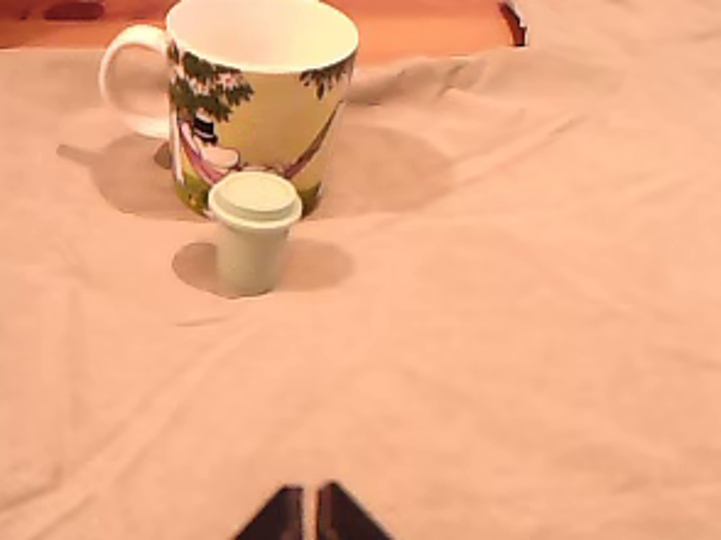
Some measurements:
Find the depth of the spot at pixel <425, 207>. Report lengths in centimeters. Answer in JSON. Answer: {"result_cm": 51.8}
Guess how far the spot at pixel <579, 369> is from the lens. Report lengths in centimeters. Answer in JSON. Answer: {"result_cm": 43.9}
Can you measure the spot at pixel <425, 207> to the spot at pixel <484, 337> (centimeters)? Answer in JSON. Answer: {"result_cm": 9.4}
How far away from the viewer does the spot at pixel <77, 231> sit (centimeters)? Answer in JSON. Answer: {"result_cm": 46.1}
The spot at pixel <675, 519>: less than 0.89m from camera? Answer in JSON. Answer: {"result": true}
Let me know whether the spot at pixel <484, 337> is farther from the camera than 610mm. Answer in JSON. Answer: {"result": false}
